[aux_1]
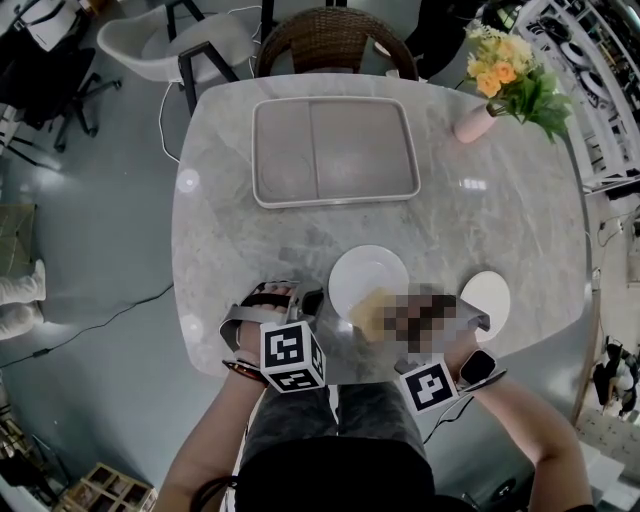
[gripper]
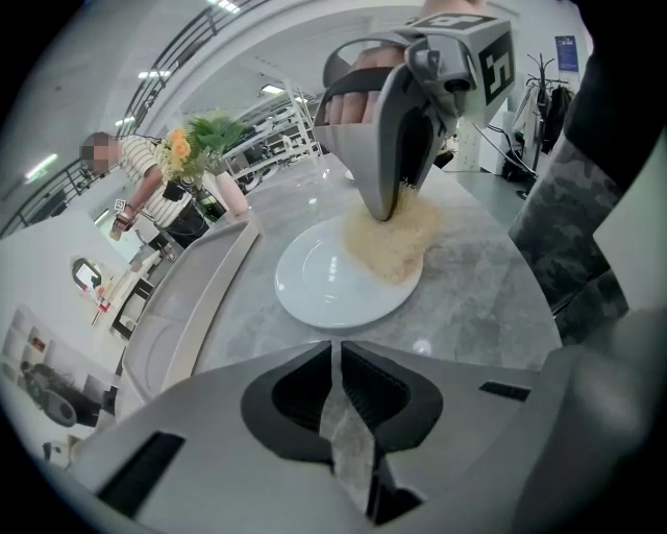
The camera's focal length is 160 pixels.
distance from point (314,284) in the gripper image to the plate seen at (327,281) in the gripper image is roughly 0.014 meters
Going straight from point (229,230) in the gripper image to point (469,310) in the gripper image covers 0.381 meters.
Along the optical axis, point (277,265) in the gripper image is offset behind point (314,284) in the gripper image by 0.031 meters.
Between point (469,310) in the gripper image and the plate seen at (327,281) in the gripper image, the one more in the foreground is point (469,310) in the gripper image.
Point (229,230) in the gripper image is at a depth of 0.279 meters.
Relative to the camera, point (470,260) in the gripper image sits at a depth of 0.121 meters.
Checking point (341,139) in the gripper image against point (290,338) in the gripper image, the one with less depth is point (341,139) in the gripper image.
